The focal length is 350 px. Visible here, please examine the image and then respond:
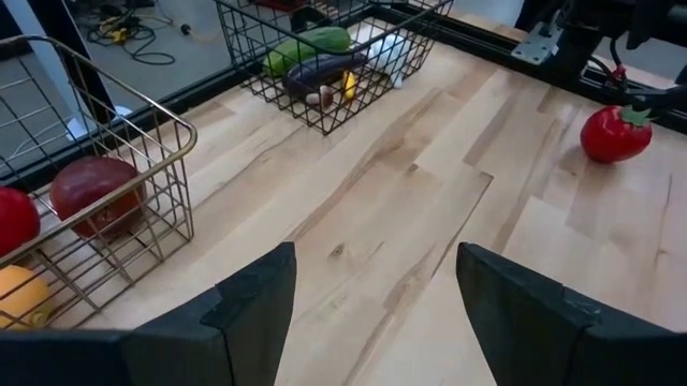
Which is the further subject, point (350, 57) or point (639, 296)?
point (350, 57)

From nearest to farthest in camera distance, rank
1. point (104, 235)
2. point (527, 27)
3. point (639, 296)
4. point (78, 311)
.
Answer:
1. point (78, 311)
2. point (104, 235)
3. point (639, 296)
4. point (527, 27)

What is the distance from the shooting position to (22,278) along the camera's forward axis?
23.5 centimetres

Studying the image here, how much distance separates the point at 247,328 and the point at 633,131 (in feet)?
1.65

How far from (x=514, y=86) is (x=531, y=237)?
30.7 centimetres

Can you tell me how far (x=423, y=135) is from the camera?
452mm

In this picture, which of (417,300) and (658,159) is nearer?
(417,300)

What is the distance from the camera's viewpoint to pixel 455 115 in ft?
1.61

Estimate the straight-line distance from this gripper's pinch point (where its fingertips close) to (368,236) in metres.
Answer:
0.23

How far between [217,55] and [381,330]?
2275 millimetres

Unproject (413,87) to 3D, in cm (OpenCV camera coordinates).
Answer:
(10.2, -16.6, 52.8)

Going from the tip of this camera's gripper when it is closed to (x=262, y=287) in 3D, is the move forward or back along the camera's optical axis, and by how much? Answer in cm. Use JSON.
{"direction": "back", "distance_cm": 3.5}

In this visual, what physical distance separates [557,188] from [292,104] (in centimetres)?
34.6

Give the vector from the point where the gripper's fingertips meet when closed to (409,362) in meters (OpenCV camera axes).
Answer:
(0.038, 0.109, 0.156)

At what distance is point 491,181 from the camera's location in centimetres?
40.5

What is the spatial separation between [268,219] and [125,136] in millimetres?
204

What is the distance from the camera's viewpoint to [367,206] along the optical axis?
0.36 meters

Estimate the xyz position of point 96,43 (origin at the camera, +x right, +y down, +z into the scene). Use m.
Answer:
(-1.553, -0.949, 2.134)

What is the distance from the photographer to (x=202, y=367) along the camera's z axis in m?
0.05

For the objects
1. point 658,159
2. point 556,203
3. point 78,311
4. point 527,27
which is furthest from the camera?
point 527,27

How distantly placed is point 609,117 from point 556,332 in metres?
0.47

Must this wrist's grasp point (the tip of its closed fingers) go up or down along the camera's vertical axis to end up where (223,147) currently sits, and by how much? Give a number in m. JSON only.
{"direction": "up", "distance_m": 0.076}

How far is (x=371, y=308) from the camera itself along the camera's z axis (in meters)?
0.29

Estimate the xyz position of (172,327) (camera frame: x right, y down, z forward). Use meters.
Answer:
(-0.029, 0.022, 0.058)

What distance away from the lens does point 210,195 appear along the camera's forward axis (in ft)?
1.17

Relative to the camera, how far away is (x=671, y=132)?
0.51 metres

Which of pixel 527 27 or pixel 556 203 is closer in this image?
pixel 556 203
